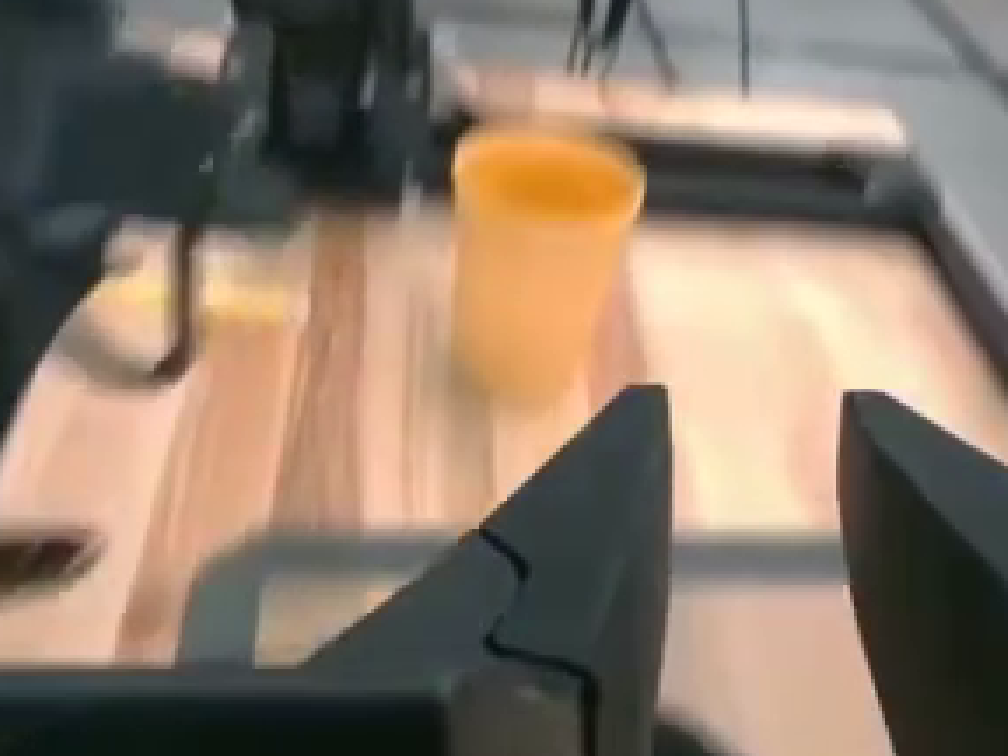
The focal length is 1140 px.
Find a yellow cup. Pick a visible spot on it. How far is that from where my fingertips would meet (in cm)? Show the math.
Where the fingertips would meet: at (758, 433), depth ≈ 10.9 cm
Yellow cup: at (551, 187), depth ≈ 49.8 cm
Ahead = object depth - fingertip depth = 49.8 - 10.9 = 38.9 cm
Right of the fingertips ≈ -5.3 cm
Down from the fingertips ≈ -4.2 cm
Distance = √(ahead² + right² + down²) = √(38.9² + (-5.3)² + (-4.2)²) = 39.5 cm
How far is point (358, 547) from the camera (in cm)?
42.6
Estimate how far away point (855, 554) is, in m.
0.098
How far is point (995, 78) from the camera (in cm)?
329.1
